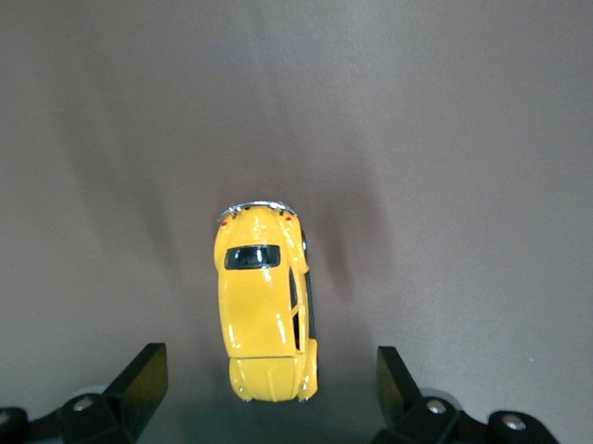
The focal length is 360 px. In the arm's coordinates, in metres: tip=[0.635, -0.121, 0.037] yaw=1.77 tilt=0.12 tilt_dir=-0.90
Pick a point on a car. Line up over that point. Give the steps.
Car: pixel (267, 310)
Spot straight below the gripper: (276, 350)
Error right in the picture ≈ -0.003 m
Error up in the picture ≈ 0.019 m
Picture right, in the arm's axes = (cos(yaw), sin(yaw)) = (cos(1.77), sin(1.77)) = (-0.198, 0.980)
Picture up, in the arm's axes = (-sin(yaw), cos(yaw)) = (-0.980, -0.198)
Move = error right × picture right + error up × picture up = -0.003 × (-0.198, 0.980) + 0.019 × (-0.980, -0.198) = (-0.018, -0.007) m
Target = tip + move = (0.635, -0.121) + (-0.018, -0.007) = (0.617, -0.128) m
Distance to move = √((-0.018)² + (-0.007)²) = 0.019 m
Lined up before the move (within 0.02 m)? 0.019 < 0.02, so yes
